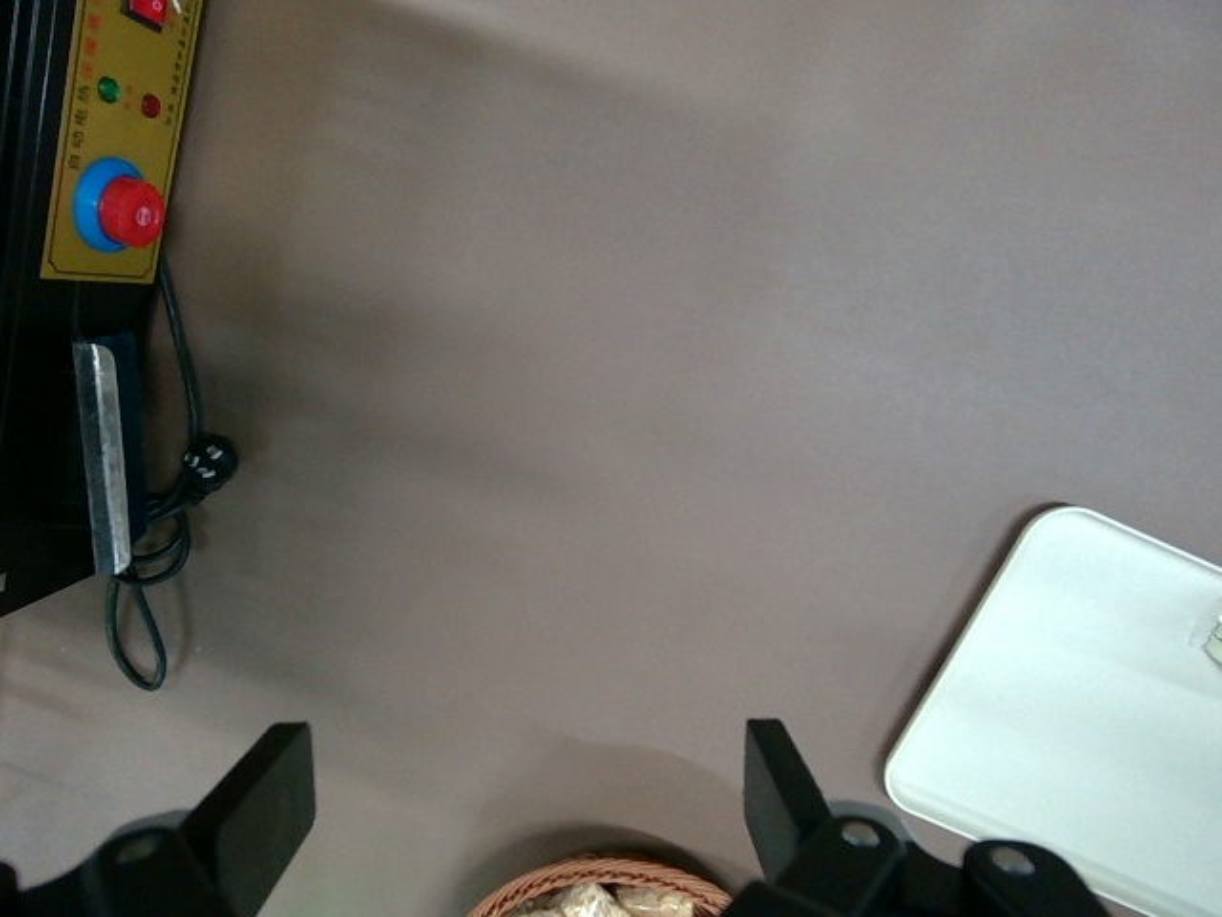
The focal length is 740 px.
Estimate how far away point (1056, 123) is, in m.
0.460
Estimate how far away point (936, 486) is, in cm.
50.7
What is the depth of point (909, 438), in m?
0.502
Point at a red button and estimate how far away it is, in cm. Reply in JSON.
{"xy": [126, 209], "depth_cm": 43.3}
